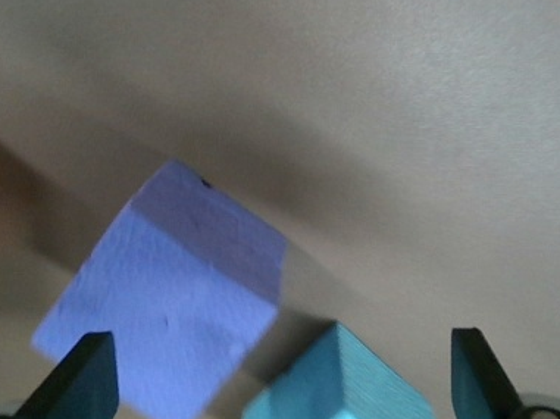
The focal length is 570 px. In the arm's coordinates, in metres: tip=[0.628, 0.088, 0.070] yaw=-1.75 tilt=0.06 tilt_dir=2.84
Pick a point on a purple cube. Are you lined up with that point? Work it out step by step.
Purple cube: at (165, 312)
Going straight down, the gripper lands at: (295, 245)
Error right in the image ≈ -0.037 m
Error up in the image ≈ 0.002 m
Image right, in the arm's axes = (cos(yaw), sin(yaw)) = (cos(-1.75), sin(-1.75)) = (-0.178, -0.984)
Image up, in the arm's axes = (-sin(yaw), cos(yaw)) = (0.984, -0.178)
Move = error right × image right + error up × image up = -0.037 × (-0.178, -0.984) + 0.002 × (0.984, -0.178) = (0.009, 0.036) m
Target = tip + move = (0.628, 0.088) + (0.009, 0.036) = (0.637, 0.124) m
Distance to move = √(0.009² + 0.036²) = 0.037 m
Lined up (within 0.02 m)? 0.037 ≥ 0.02, so no
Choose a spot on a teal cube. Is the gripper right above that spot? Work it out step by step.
Teal cube: at (341, 415)
Going straight down, the gripper lands at: (295, 245)
Error right in the image ≈ 0.017 m
Error up in the image ≈ -0.040 m
Image right, in the arm's axes = (cos(yaw), sin(yaw)) = (cos(-1.75), sin(-1.75)) = (-0.178, -0.984)
Image up, in the arm's axes = (-sin(yaw), cos(yaw)) = (0.984, -0.178)
Move = error right × image right + error up × image up = 0.017 × (-0.178, -0.984) + (-0.040) × (0.984, -0.178) = (-0.042, -0.010) m
Target = tip + move = (0.628, 0.088) + (-0.042, -0.010) = (0.586, 0.078) m
Distance to move = √((-0.042)² + (-0.010)²) = 0.043 m
Lined up (within 0.02 m)? 0.043 ≥ 0.02, so no
